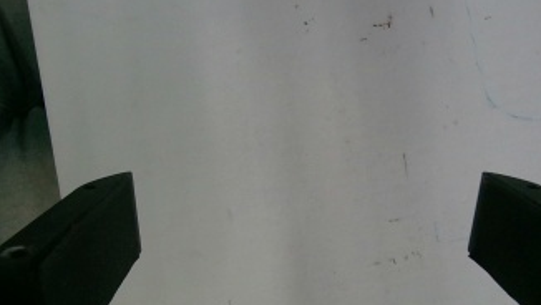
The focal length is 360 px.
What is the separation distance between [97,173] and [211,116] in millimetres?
88

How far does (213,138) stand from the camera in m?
0.247

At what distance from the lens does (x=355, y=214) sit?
0.806 feet

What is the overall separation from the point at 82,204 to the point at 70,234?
11 millimetres

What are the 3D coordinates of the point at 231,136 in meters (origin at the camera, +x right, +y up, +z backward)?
(-0.027, 0.011, -0.247)

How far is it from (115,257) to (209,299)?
0.179 meters

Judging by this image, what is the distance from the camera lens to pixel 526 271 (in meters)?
0.079

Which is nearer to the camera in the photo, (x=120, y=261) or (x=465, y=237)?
(x=120, y=261)

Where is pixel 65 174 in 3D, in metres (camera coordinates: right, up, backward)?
(-0.141, -0.016, -0.246)

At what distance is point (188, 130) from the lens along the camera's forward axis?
247 millimetres

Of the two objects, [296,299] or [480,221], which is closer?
[480,221]

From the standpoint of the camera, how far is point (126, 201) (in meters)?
0.088

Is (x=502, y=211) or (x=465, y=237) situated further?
(x=465, y=237)

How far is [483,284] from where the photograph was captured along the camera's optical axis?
245 millimetres

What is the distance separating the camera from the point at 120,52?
249 mm

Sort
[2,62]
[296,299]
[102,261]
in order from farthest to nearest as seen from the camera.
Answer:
1. [2,62]
2. [296,299]
3. [102,261]

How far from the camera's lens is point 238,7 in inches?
9.87

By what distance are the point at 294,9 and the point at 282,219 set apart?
145mm

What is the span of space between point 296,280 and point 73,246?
199 mm

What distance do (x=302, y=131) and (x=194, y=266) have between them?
11.8cm

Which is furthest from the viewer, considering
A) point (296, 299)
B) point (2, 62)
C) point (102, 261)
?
point (2, 62)

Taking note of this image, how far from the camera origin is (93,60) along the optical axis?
0.817ft

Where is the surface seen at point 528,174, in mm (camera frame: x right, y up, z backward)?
(179, -16, -248)
